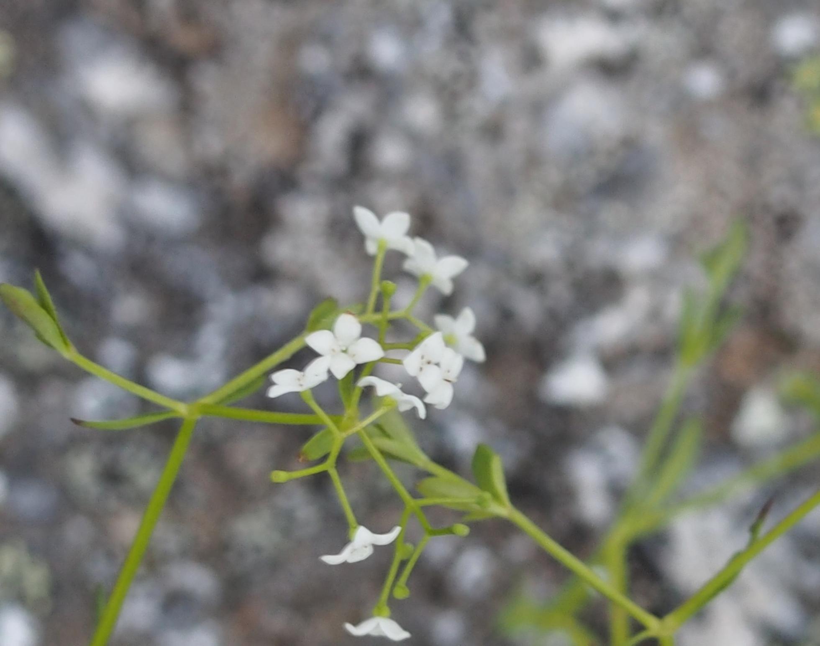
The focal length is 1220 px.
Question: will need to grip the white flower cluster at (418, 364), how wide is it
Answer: approx. 9 mm

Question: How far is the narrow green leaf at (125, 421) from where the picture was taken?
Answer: approx. 53 mm

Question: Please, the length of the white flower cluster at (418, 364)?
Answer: approx. 18 mm

